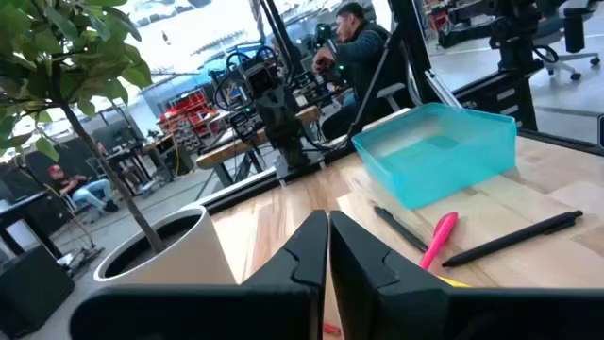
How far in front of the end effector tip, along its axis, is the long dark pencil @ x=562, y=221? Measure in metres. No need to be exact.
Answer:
0.17 metres.
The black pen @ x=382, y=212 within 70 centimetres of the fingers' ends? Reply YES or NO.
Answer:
YES.
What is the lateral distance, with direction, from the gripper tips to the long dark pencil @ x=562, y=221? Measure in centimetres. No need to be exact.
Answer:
25 centimetres right.
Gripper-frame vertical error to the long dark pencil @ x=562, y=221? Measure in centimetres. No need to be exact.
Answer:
9 centimetres down.
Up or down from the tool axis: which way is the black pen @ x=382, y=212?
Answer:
Down.
